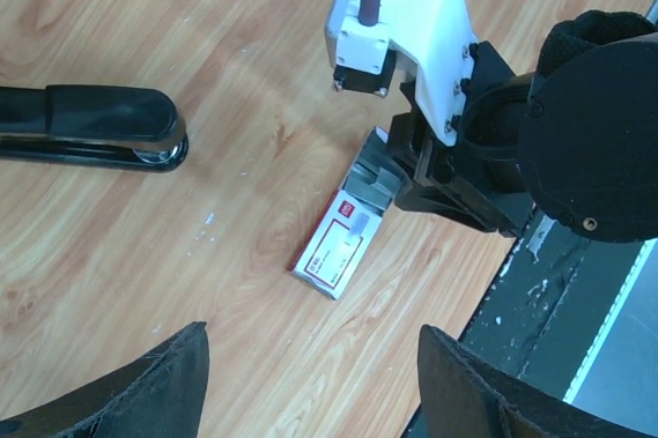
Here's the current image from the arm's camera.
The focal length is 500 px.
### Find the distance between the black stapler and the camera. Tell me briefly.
Maybe 24.7 cm.

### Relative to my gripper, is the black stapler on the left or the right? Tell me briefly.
Should be left.

